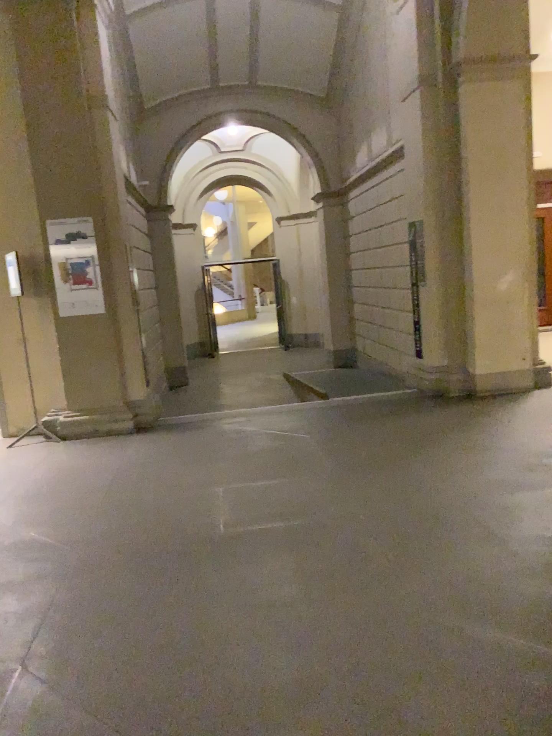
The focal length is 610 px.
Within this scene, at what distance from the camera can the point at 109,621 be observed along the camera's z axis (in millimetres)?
2611

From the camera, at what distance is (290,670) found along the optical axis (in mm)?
2203

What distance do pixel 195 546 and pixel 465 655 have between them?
1.54 m

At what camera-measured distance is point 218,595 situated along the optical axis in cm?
275

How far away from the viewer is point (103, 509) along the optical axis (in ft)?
12.8

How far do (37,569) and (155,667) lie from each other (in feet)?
3.84

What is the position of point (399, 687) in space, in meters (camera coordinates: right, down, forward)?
(0.42, 1.10, 2.06)

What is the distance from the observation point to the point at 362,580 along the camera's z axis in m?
2.76

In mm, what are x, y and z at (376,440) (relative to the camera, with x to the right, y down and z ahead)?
(818, 642, 4902)

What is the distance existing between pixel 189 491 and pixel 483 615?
2.19 metres

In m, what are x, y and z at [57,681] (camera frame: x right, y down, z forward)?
(-0.80, 1.18, 2.25)

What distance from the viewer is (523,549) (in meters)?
2.91

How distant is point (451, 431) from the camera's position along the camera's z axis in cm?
497

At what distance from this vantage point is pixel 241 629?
8.12 ft

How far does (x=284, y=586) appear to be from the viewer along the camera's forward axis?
2777 mm

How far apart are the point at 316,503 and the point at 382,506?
0.40 m
